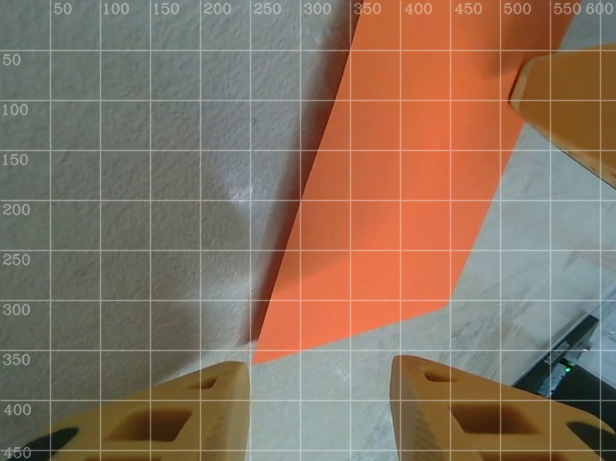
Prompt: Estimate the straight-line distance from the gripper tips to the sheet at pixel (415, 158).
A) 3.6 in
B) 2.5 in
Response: B) 2.5 in

